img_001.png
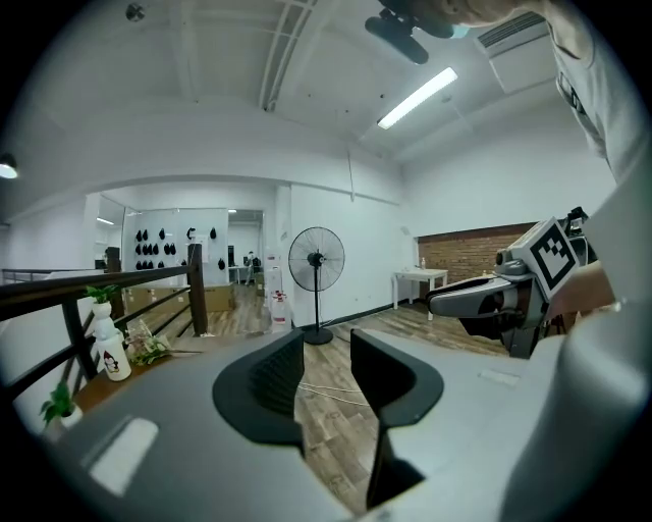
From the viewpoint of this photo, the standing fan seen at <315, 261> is 1.77 m away.
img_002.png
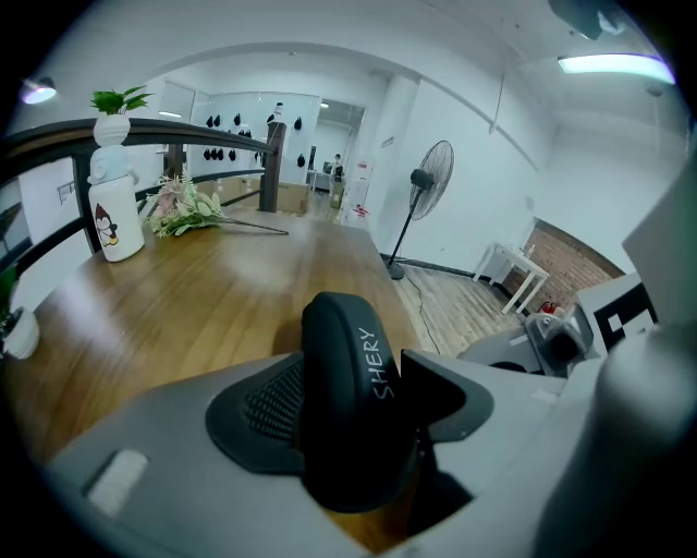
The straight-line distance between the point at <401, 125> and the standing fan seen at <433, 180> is 0.74 m.
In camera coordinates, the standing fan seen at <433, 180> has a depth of 1.28 m.
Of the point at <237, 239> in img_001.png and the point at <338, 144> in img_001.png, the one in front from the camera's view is the point at <338, 144> in img_001.png.
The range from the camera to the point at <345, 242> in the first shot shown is 2.27 m.
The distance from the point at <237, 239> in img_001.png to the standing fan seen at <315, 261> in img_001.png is 3.26 m.
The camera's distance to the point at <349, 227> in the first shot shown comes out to 2.31 m.
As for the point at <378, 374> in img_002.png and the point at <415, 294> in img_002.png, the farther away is the point at <415, 294> in img_002.png.
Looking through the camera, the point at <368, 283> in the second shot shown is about 0.26 m away.
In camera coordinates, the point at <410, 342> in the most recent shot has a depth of 0.18 m.
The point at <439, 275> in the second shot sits 2.09 m from the camera.
